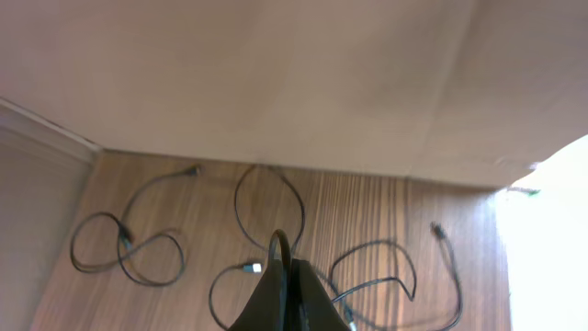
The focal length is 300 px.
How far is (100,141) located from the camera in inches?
23.90

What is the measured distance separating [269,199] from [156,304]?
0.269 meters

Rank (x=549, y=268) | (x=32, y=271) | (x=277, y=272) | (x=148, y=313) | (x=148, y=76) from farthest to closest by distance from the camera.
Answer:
(x=32, y=271)
(x=148, y=313)
(x=549, y=268)
(x=148, y=76)
(x=277, y=272)

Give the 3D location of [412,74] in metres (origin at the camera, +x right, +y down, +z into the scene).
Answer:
(0.102, -0.076, 0.248)

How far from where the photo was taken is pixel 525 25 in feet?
0.605

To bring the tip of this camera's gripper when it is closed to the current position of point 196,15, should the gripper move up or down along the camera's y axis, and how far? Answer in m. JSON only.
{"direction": "up", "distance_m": 0.151}

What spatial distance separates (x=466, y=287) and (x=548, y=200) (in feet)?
0.598

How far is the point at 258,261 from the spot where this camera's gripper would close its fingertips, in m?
0.433

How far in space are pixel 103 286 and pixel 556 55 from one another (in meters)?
0.703

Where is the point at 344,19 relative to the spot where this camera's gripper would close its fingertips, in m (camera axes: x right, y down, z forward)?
(0.038, -0.137, 0.113)

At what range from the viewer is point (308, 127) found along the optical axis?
1.230ft

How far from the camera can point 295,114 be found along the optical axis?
1.148 feet

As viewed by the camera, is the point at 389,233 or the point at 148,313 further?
the point at 148,313

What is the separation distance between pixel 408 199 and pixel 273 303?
46.5cm

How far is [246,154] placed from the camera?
1.720 feet

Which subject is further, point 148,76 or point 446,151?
point 446,151

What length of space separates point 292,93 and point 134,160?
1.541ft

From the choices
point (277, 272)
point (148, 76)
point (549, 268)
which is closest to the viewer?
point (277, 272)

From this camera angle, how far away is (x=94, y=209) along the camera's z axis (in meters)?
0.614

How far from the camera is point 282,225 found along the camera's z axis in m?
0.516

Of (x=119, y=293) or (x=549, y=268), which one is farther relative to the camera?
(x=119, y=293)

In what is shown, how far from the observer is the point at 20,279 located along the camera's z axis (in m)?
0.554

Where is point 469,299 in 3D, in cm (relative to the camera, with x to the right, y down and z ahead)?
(25.6, 19.2, 42.3)

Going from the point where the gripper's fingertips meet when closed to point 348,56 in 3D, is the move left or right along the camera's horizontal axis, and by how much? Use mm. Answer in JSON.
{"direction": "right", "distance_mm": 47}

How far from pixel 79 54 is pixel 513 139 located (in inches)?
18.55

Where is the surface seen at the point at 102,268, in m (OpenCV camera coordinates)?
(-0.360, 0.198, 0.563)

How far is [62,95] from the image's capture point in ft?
1.385
